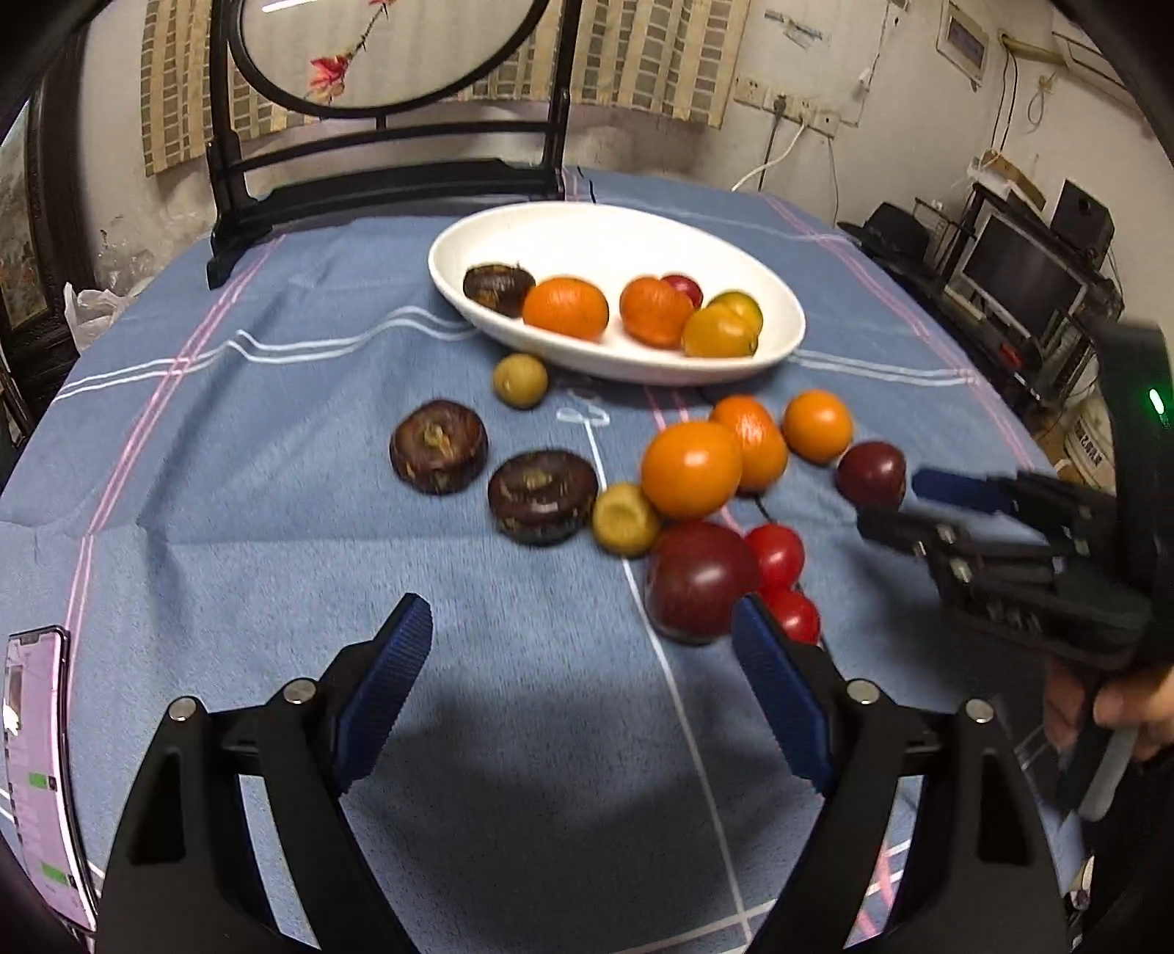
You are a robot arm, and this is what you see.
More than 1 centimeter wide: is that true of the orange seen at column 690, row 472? Yes
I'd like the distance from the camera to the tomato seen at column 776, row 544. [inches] 6 inches
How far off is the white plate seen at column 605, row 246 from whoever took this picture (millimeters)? 344 millimeters
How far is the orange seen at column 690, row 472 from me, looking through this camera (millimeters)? 140 millimeters
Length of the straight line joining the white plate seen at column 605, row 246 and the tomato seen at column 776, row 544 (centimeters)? 30 centimeters
